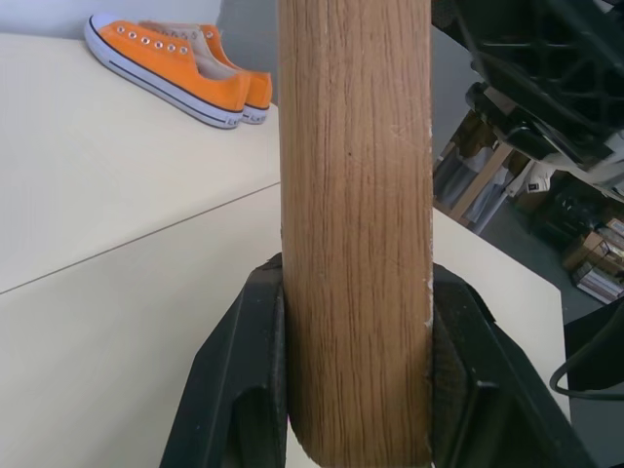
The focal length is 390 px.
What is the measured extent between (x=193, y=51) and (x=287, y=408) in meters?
0.582

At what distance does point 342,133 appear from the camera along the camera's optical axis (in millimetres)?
73

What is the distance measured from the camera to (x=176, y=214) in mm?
350

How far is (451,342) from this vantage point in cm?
6.4

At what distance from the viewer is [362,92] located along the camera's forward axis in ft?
0.240

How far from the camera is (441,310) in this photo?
2.83 inches

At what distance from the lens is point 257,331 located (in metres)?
0.066

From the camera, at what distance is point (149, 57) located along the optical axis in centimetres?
51.8

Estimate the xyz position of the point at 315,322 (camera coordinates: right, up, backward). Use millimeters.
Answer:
(1, -16, -73)

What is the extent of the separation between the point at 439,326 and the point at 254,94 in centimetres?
57.0

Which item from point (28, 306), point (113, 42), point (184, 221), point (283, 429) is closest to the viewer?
point (283, 429)

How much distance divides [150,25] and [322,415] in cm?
60.1

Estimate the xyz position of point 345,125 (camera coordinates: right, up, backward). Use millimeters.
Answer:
(7, 21, -73)

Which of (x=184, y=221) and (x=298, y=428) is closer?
(x=298, y=428)

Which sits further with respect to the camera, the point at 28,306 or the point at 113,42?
the point at 113,42

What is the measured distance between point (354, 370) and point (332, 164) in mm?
39

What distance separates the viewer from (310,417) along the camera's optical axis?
7.4cm

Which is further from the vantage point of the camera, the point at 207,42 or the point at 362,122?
the point at 207,42

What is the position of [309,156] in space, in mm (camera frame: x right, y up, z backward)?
(0, 16, -75)

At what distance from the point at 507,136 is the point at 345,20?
96mm

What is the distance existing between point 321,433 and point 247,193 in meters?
0.373

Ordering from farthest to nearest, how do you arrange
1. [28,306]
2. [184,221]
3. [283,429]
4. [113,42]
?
[113,42], [184,221], [28,306], [283,429]

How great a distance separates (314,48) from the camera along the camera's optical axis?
7.4cm
